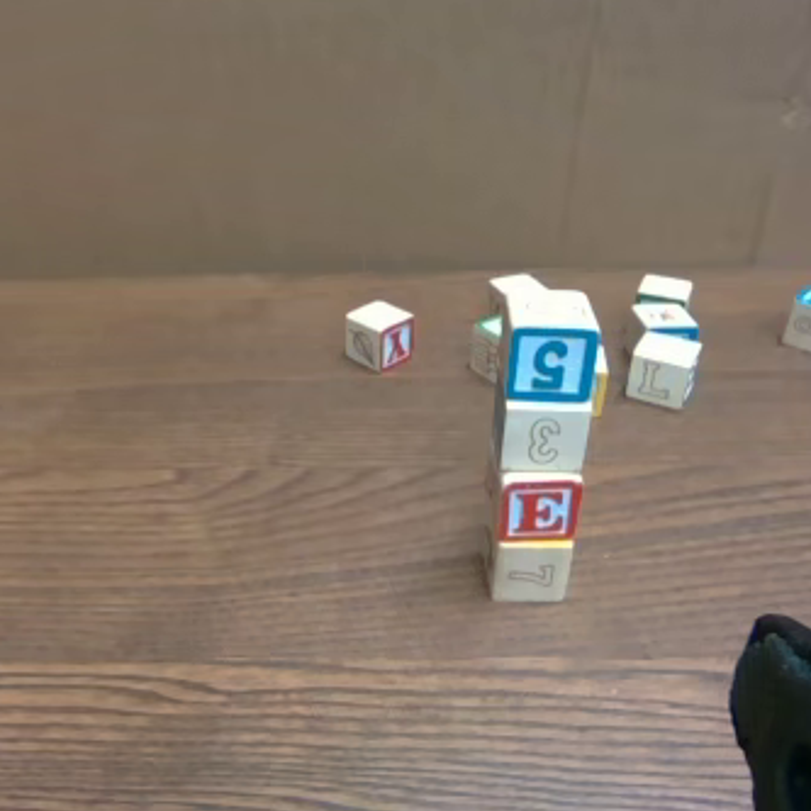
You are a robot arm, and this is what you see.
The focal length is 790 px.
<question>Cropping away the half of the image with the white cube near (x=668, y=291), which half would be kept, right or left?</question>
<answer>left</answer>
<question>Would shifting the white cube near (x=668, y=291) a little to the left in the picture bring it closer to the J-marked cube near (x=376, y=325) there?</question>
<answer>yes</answer>
